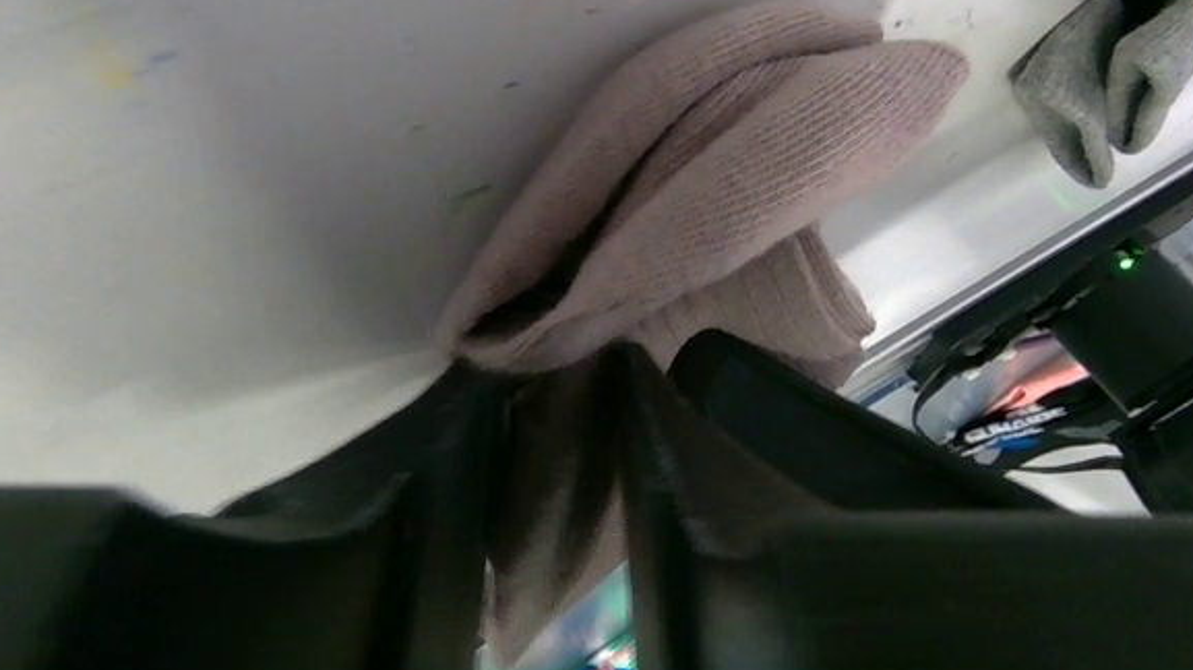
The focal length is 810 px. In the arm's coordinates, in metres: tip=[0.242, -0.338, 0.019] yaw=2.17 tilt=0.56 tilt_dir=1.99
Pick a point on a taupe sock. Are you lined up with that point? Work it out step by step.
Taupe sock: at (741, 172)
Spot straight below the gripper: (560, 355)
Offset right in the picture ≈ 0.023 m
Offset up in the picture ≈ 0.050 m
Picture right, in the arm's axes = (cos(yaw), sin(yaw)) = (cos(2.17), sin(2.17)) = (-0.564, 0.826)
Picture up, in the arm's axes = (-sin(yaw), cos(yaw)) = (-0.826, -0.564)
Move = offset right * picture right + offset up * picture up = 0.023 * (-0.564, 0.826) + 0.050 * (-0.826, -0.564) = (-0.054, -0.009) m
New position = tip + move = (0.242, -0.338) + (-0.054, -0.009) = (0.188, -0.347) m
Length of the move = sqrt((-0.054)^2 + (-0.009)^2) = 0.055 m
Lined up (within 0.02 m)? 0.055 >= 0.02, so no
